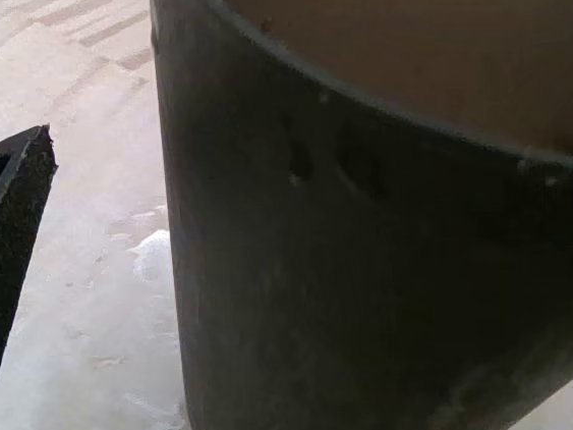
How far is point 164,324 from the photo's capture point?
0.562 ft

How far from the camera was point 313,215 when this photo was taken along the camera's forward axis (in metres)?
0.066

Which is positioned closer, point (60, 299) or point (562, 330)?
point (562, 330)

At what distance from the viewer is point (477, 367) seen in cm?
8.0

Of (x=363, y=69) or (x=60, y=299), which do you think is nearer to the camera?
(x=363, y=69)

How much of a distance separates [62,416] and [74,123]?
0.331ft

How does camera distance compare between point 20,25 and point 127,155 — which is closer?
point 127,155

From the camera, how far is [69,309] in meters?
0.171

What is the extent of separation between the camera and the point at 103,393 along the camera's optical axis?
0.516 feet

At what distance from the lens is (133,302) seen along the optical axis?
0.573ft

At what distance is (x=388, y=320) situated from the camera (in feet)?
0.242

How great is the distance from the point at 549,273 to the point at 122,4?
238 mm

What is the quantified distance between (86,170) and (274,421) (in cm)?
13.5

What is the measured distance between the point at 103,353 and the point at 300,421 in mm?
88

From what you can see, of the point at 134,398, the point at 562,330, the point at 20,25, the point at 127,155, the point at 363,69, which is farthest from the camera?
the point at 20,25

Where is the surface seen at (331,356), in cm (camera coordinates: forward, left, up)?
(8.1, -0.5, -1.7)

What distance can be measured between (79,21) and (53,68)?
0.031m

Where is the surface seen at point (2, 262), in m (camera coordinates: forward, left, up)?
(0.082, 0.036, -0.006)

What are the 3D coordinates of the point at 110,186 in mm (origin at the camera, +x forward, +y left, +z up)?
(200, 54, 9)

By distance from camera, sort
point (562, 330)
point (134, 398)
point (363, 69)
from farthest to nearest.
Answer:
1. point (134, 398)
2. point (363, 69)
3. point (562, 330)

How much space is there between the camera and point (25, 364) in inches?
6.26

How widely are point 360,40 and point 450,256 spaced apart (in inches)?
1.76

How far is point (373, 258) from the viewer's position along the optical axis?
2.64 inches
